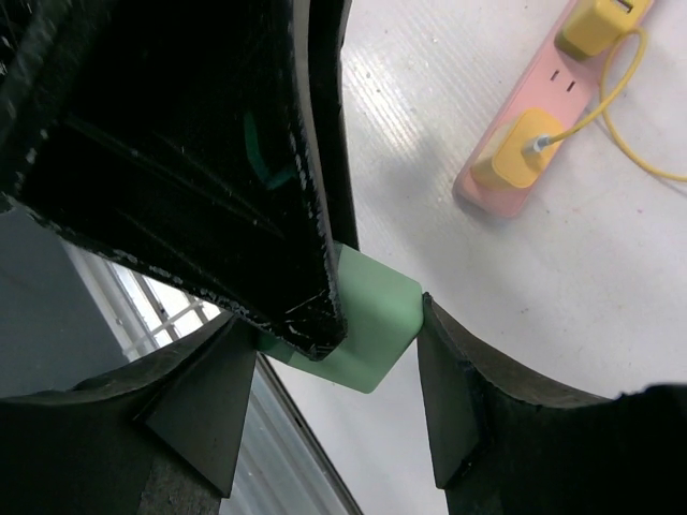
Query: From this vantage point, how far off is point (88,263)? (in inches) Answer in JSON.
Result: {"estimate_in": 14}
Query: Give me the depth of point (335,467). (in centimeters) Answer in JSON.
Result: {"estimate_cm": 31}
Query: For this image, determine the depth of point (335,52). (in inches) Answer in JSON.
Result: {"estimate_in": 5}
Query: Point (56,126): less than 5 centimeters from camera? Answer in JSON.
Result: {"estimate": false}
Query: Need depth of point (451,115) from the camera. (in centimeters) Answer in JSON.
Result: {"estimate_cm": 31}
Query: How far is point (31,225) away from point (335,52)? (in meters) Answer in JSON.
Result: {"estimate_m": 0.36}
